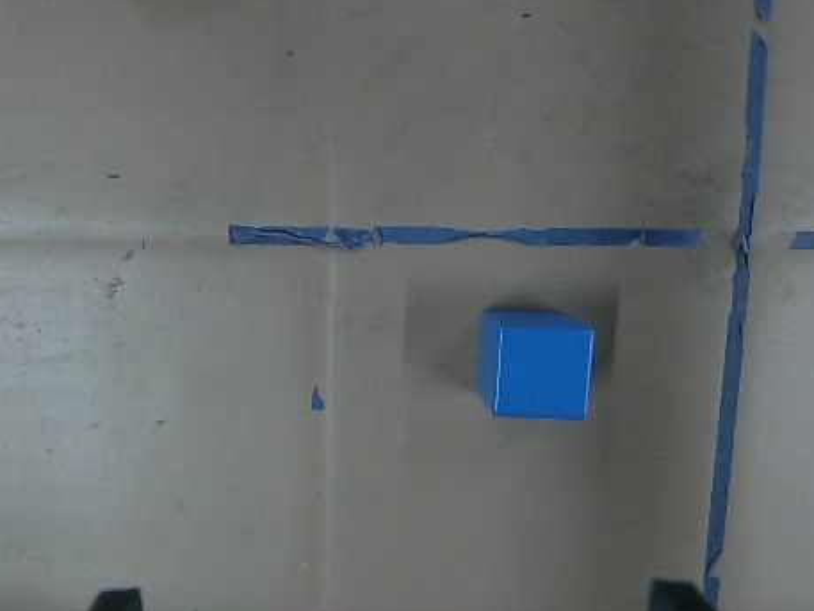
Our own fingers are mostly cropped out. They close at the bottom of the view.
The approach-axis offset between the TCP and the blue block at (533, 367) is 26.3 centimetres.
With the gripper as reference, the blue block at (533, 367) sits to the right.
